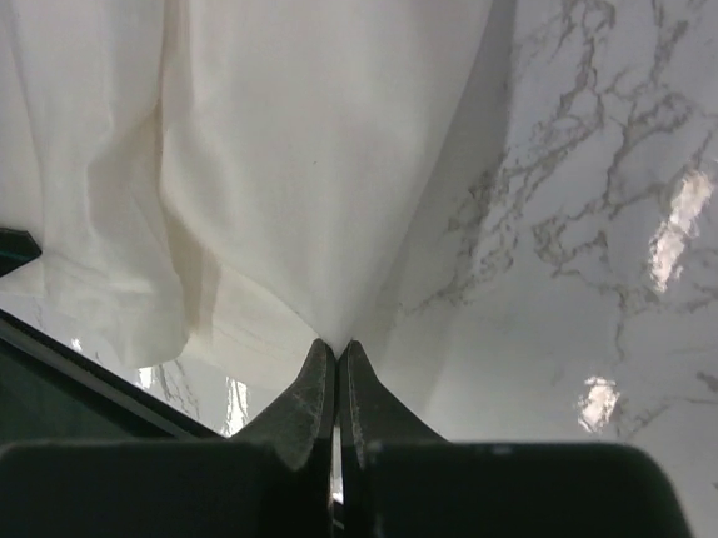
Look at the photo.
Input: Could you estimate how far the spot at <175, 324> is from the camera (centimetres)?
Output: Approx. 19.8 cm
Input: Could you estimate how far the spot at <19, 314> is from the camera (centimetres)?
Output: Approx. 29.4 cm
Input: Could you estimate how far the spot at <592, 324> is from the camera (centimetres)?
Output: Approx. 14.5 cm
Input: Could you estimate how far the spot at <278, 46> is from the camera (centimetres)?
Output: Approx. 16.1 cm
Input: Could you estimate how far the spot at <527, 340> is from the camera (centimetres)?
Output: Approx. 15.5 cm
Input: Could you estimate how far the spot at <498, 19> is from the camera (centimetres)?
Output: Approx. 13.5 cm
